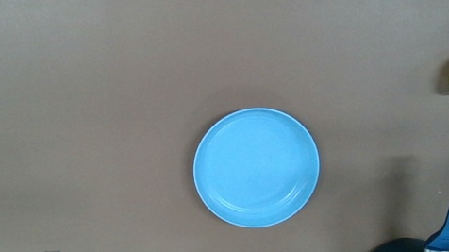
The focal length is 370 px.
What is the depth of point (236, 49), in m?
0.558
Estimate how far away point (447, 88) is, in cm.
57.1
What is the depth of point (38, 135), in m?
0.588
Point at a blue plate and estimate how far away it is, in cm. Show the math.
Pixel: (256, 159)
Edges: (193, 167), (319, 167)
Size in the image = 319 − 193 = 126 px
Physical size ≈ 20.0 cm
Distance = focal length × physical size ÷ size in the image = 370 × 20.0 ÷ 126 = 58.7 cm
